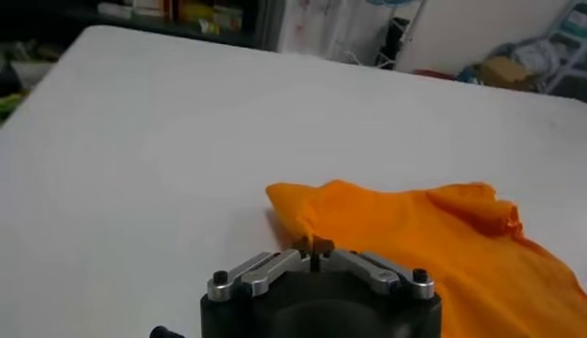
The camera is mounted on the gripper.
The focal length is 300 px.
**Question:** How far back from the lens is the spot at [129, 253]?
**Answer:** About 227 mm.

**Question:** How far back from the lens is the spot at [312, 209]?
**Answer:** About 271 mm.

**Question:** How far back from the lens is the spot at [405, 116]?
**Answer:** About 510 mm.

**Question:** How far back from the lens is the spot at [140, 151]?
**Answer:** About 308 mm.

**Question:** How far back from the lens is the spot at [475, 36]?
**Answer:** About 2100 mm.

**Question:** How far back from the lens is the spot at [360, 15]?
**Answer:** About 1810 mm.

